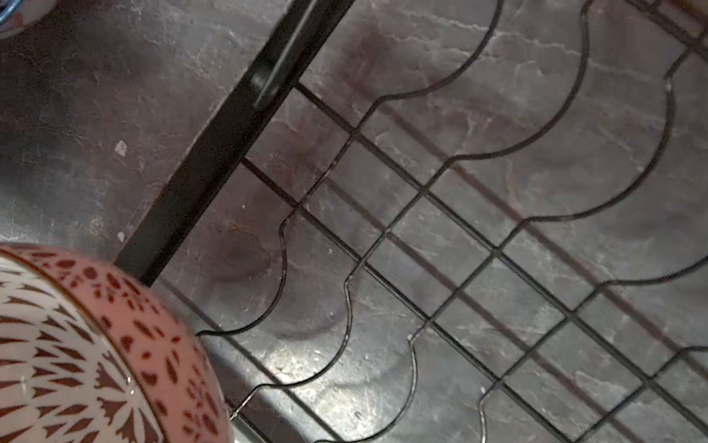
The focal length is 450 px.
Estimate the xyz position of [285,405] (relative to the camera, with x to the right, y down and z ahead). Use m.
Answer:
(-0.036, 0.088, 0.229)

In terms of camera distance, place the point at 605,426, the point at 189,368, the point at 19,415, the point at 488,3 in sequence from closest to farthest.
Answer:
the point at 189,368 < the point at 19,415 < the point at 488,3 < the point at 605,426

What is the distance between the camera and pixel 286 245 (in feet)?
0.712

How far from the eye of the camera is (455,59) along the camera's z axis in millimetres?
202

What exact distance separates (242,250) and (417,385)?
0.103m

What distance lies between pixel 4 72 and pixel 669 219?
319 mm

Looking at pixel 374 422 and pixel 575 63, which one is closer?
pixel 575 63

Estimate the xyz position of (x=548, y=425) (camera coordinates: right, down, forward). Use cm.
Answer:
(8.2, 8.4, 21.9)

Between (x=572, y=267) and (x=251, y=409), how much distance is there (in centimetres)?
16.2

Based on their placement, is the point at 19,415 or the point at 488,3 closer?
the point at 19,415

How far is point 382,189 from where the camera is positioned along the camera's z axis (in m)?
0.211

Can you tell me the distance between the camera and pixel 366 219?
0.213 metres

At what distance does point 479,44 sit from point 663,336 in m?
0.136

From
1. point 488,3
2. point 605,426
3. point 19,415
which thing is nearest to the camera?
point 19,415

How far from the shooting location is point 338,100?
0.207m

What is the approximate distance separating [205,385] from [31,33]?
0.707 feet

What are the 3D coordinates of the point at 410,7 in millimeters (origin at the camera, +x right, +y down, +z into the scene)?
(22, -85, 200)

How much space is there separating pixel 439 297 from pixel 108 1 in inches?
8.19

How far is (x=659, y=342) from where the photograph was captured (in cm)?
21.4

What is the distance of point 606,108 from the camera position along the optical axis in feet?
0.664

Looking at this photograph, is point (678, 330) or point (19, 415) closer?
point (19, 415)

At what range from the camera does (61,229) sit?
0.223m

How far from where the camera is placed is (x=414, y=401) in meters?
0.224
